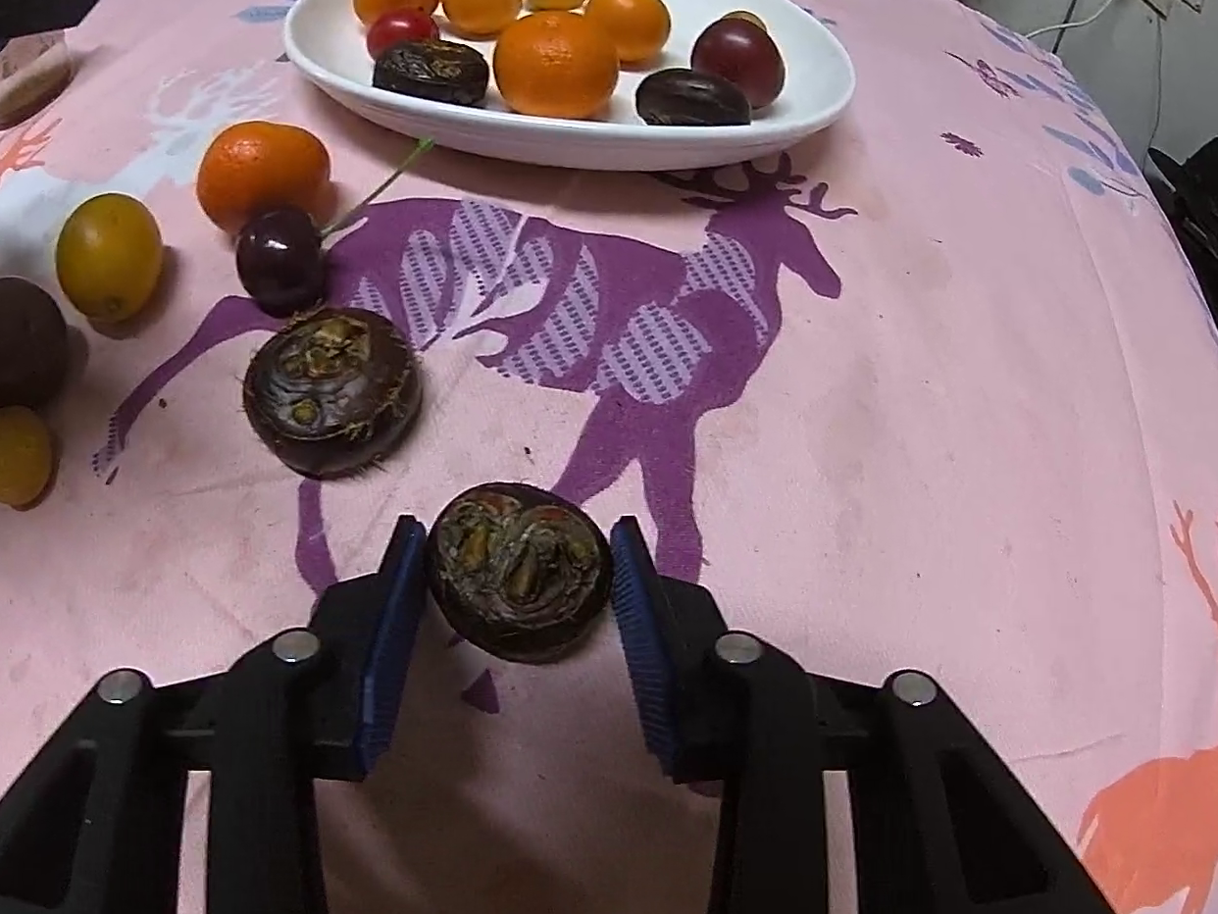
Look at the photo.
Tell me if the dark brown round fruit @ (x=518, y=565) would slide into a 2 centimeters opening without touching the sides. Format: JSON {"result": false}
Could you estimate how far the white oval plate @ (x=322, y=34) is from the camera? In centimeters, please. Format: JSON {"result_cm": 23.4}
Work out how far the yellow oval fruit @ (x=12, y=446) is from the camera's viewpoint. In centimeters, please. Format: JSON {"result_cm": 11.5}
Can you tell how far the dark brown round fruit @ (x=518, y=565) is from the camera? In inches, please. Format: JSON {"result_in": 4.2}
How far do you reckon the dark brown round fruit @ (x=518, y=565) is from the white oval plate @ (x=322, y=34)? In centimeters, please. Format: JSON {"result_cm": 24.8}
